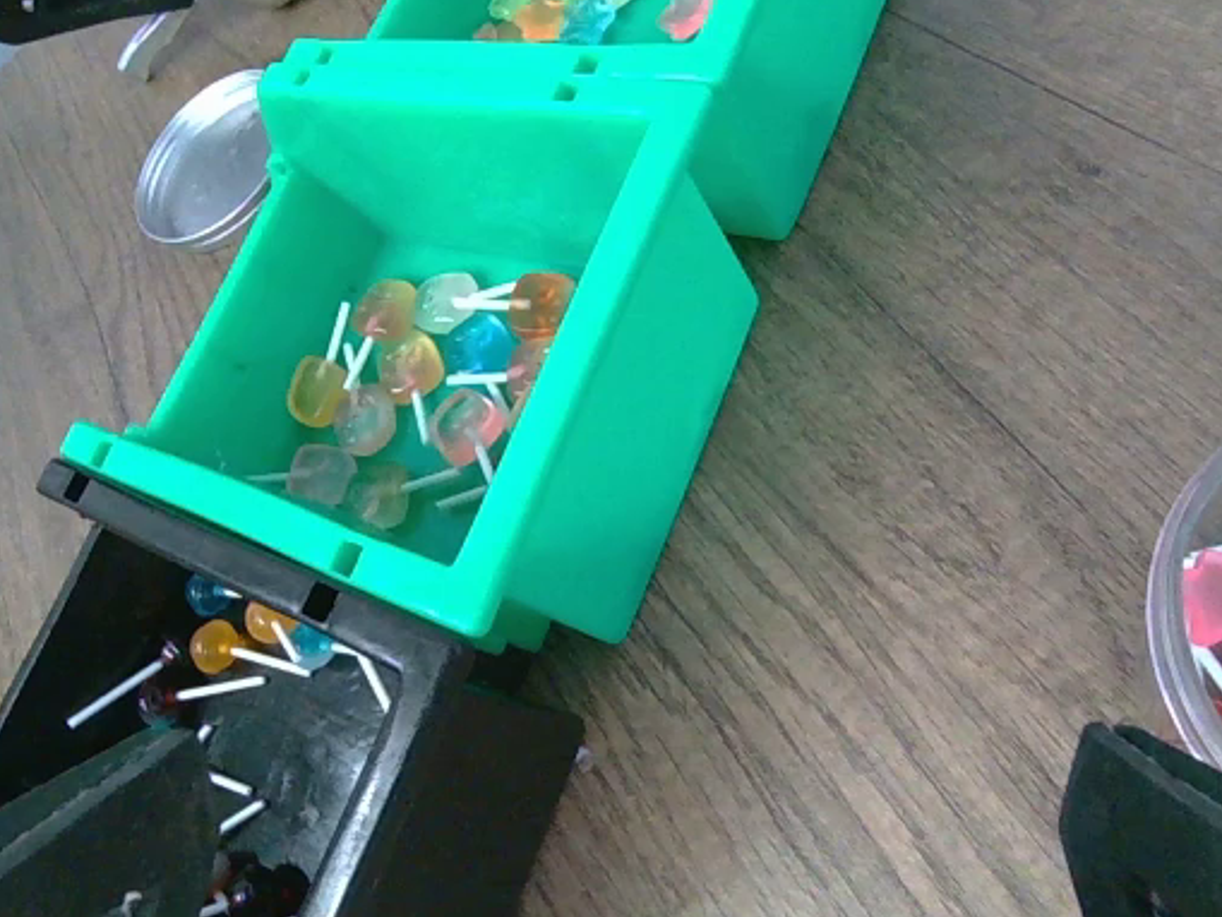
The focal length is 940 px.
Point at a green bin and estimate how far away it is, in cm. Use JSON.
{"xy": [416, 181], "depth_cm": 27.4}
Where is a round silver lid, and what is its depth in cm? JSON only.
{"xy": [202, 181], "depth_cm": 40.1}
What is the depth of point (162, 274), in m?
0.389
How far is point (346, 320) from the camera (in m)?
0.317
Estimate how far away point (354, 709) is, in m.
0.265
